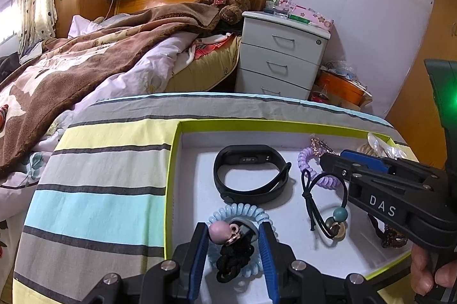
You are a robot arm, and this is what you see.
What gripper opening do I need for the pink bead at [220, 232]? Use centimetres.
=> 1.3 centimetres, roughly.
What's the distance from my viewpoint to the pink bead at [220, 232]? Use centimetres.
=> Around 11.2 centimetres.
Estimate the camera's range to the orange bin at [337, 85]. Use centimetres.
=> About 90.7 centimetres from the camera.
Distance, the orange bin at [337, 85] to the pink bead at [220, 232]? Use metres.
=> I get 1.139 metres.
